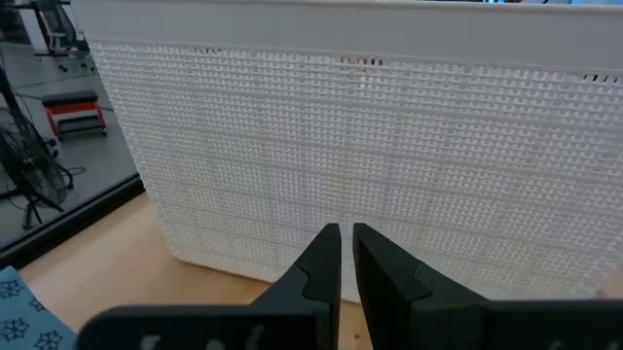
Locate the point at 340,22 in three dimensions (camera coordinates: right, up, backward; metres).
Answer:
(0.012, 0.073, -0.148)

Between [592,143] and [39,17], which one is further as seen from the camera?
[39,17]

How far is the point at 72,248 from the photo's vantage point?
308 mm

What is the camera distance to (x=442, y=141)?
0.539 feet

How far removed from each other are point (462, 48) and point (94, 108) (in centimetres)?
334.5

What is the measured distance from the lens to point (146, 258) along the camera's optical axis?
0.30 m

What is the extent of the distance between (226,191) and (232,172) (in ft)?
0.06

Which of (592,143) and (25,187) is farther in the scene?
(25,187)

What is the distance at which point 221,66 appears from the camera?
0.18 metres

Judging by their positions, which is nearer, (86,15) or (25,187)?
(86,15)

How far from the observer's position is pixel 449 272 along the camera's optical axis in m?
0.21

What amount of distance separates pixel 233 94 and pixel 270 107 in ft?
0.08

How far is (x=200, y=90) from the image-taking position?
0.19 m

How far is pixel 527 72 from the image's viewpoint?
0.14m

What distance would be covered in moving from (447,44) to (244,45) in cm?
10.0

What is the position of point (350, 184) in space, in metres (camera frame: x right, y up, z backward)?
(0.023, -0.004, -0.193)

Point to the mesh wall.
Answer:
(389, 165)

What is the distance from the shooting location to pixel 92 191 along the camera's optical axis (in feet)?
6.46
